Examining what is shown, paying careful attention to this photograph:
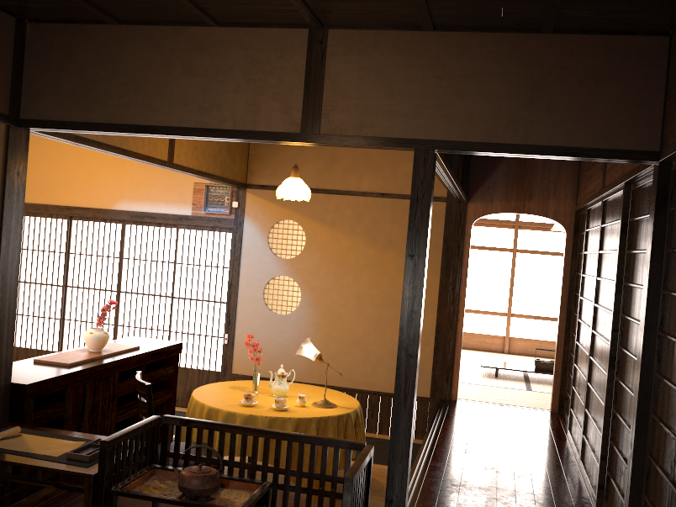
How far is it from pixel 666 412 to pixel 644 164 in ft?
4.32

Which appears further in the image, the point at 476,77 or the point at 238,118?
the point at 238,118

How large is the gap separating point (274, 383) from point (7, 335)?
217cm

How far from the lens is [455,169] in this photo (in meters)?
5.63

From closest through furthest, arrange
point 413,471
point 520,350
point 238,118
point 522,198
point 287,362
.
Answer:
point 238,118
point 413,471
point 522,198
point 287,362
point 520,350

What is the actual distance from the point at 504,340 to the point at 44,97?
879 centimetres

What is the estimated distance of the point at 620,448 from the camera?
424 centimetres

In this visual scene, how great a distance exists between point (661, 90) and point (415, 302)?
154cm

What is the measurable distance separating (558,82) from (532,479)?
2.79m

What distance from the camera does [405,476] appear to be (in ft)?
12.3

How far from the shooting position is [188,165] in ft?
21.5

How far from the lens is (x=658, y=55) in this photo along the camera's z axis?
11.5 ft

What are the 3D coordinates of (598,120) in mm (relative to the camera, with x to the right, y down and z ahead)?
(1247, -636, 3569)

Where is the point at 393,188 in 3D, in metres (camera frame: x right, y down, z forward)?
(0.58, -0.67, 7.69)

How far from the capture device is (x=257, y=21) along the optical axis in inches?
152

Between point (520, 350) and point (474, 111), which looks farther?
point (520, 350)

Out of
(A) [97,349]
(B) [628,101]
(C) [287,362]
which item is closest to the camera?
(B) [628,101]

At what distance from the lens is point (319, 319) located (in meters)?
7.85

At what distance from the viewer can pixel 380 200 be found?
25.3ft

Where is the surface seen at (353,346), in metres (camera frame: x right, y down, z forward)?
(0.16, 0.97, 7.77)

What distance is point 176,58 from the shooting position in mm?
4025

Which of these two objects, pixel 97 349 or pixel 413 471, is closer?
pixel 413 471

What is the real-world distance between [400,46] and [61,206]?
5.87 metres
